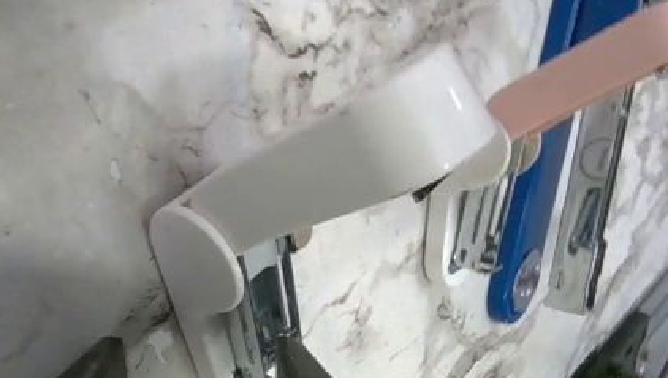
(1) So how far away from us is the spot at 576,220 in this picture, in cm? Digits only.
Solution: 30.4
(2) Give me the range from the camera to the spot at 279,309. Measure in cm. Digits only.
Solution: 16.0
(3) which one is more distant the spot at 516,136 or the spot at 228,370
Solution: spot at 516,136
